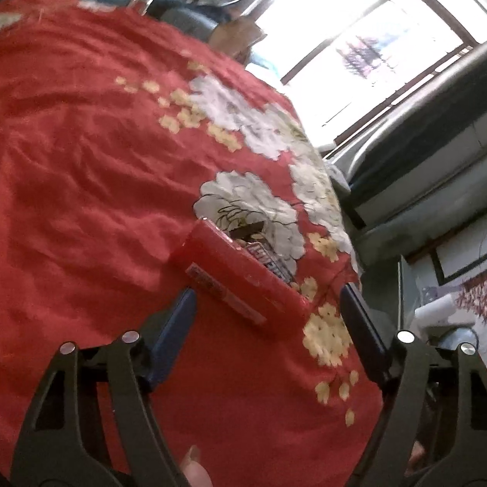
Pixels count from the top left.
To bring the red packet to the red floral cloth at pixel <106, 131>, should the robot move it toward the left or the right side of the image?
Left
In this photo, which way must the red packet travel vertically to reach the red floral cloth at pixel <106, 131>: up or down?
Up
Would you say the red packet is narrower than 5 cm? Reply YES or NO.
YES
